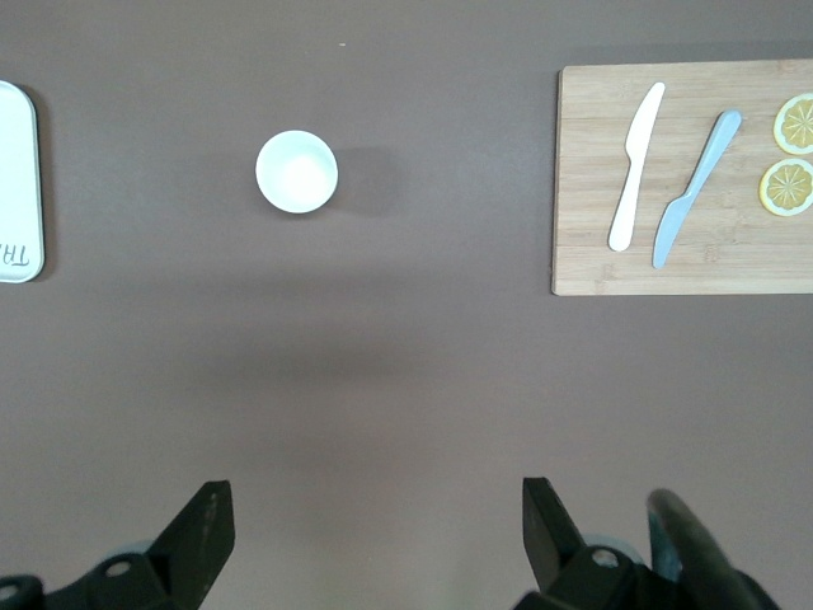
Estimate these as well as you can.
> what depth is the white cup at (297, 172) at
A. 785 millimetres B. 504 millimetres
B. 504 millimetres
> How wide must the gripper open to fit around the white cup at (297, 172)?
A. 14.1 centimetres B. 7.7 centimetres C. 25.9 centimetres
B. 7.7 centimetres
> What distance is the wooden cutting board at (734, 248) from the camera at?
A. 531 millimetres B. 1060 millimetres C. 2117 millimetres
A. 531 millimetres
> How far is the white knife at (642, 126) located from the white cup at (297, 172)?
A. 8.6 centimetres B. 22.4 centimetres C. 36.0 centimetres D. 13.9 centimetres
C. 36.0 centimetres
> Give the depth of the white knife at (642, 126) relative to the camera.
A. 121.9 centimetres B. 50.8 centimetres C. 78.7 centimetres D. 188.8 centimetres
B. 50.8 centimetres
